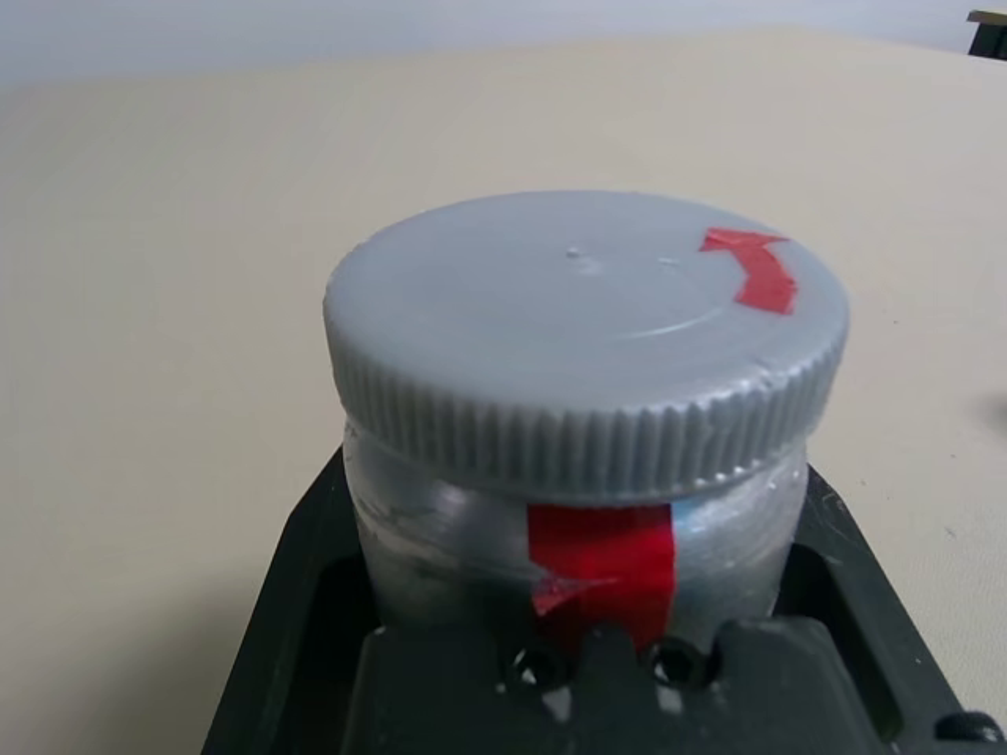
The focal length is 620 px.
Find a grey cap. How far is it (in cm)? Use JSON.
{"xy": [578, 346], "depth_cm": 6.2}
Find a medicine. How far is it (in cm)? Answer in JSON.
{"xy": [586, 376], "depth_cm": 5.8}
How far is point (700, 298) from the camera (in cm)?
6.9
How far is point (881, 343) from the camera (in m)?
0.261
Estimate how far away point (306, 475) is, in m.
0.193
